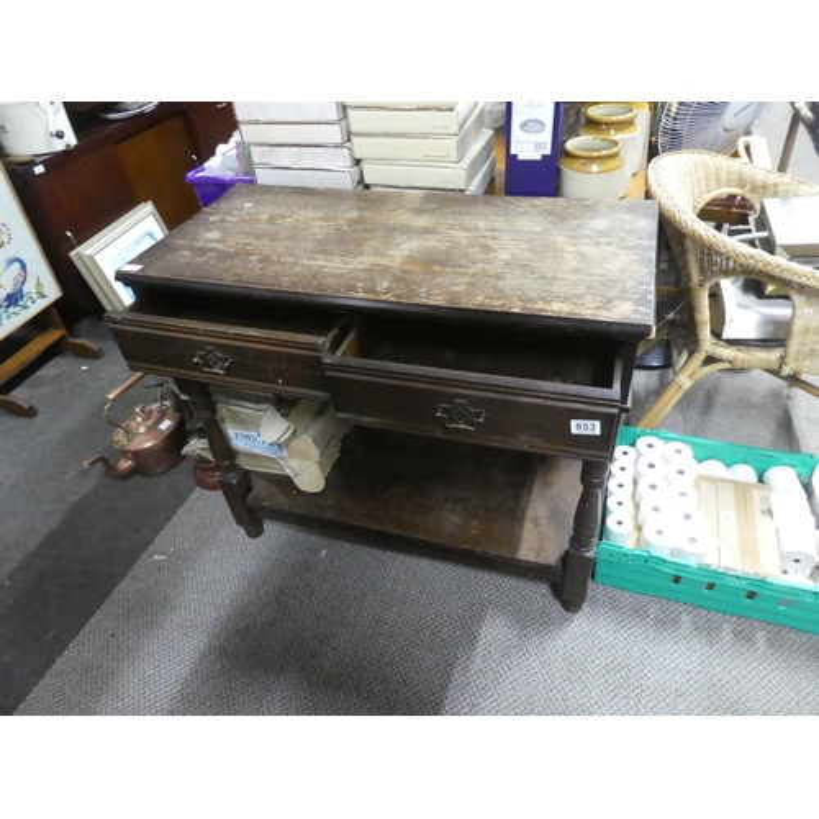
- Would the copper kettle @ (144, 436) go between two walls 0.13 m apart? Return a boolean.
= False
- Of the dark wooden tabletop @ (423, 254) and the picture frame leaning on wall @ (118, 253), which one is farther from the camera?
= picture frame leaning on wall
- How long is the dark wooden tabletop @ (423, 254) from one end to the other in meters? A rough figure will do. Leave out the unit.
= 1.0
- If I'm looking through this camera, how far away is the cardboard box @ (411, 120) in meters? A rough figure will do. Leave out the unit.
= 1.9
